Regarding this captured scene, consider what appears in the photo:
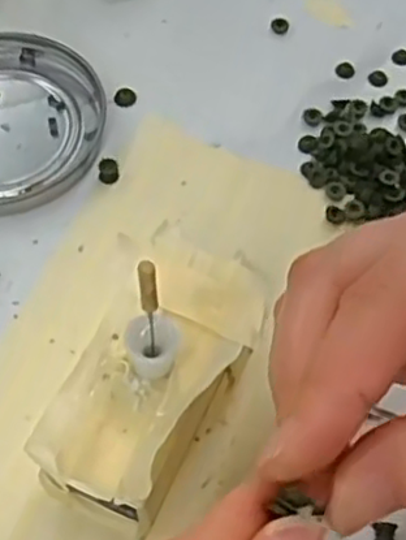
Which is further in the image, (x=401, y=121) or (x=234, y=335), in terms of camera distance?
(x=401, y=121)

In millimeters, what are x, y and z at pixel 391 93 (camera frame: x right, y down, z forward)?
(72, -67, 322)

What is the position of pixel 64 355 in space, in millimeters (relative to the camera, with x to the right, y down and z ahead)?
(-45, 28, 265)

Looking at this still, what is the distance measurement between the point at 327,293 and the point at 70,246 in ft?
0.42

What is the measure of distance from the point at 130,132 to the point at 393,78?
104mm

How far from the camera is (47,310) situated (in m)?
0.27

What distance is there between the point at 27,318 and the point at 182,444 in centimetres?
6.8

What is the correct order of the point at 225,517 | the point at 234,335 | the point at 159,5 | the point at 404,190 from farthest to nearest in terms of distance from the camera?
the point at 159,5
the point at 404,190
the point at 234,335
the point at 225,517

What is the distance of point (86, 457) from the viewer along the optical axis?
0.21 metres

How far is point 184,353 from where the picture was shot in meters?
0.23

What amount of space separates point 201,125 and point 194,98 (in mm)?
13

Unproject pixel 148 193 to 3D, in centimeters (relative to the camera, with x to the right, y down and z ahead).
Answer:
(-2.0, -2.8, 29.9)

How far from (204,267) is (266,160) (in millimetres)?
77

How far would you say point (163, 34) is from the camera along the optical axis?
0.34 meters

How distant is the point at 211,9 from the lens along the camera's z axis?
0.34 metres

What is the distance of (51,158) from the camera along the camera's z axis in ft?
1.00

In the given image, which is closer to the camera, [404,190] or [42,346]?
[42,346]

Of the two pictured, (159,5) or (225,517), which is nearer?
(225,517)

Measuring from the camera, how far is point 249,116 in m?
0.32

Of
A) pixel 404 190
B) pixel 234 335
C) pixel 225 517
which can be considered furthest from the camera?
pixel 404 190

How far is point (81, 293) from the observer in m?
0.28

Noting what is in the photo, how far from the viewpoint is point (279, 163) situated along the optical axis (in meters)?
0.31

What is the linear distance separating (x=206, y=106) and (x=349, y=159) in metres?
0.06
